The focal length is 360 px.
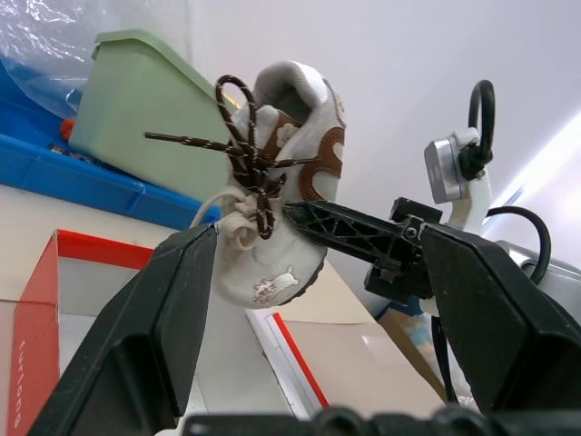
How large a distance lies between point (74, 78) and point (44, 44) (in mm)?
54

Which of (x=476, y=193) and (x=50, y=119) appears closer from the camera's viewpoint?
(x=476, y=193)

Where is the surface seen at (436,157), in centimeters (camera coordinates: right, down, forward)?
(8.6, -3.7, 21.1)

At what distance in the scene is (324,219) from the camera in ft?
0.686

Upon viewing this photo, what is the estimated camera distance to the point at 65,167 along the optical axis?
0.386m

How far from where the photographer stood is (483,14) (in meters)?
0.854

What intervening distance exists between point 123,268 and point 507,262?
0.952ft

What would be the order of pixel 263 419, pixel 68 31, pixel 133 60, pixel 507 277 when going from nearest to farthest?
pixel 263 419
pixel 507 277
pixel 133 60
pixel 68 31

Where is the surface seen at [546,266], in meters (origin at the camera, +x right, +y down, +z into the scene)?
(0.145, 0.027, 0.199)

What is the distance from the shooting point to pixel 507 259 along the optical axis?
0.241ft

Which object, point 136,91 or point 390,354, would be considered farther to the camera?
point 390,354

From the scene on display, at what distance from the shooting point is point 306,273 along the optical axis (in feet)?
0.720

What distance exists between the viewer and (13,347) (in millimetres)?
249

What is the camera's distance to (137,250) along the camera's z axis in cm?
29.1

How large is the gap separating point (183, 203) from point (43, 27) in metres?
0.293

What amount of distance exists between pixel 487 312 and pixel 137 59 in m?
0.443

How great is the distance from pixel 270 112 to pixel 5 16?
468mm

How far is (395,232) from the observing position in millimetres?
206

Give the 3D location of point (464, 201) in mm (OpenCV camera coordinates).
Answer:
(102, -11, 210)

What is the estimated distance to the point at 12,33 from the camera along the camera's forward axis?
1.464 feet

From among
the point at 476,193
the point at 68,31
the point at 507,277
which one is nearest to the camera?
the point at 507,277

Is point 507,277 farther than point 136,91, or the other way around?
point 136,91

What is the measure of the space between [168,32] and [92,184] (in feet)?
0.978
